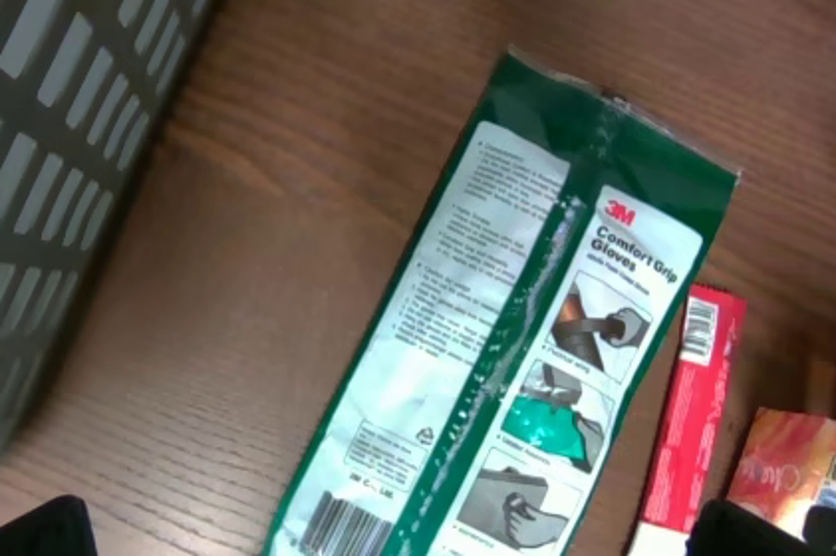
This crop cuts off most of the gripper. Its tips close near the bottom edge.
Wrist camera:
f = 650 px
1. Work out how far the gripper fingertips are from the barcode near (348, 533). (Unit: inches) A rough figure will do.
9 in
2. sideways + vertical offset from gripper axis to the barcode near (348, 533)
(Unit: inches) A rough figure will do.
1 in to the left, 6 in down
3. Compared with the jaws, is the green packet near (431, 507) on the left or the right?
Right
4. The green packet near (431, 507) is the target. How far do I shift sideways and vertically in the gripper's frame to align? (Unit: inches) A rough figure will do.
1 in to the right, 6 in down
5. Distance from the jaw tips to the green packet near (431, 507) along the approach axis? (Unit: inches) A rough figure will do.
6 in
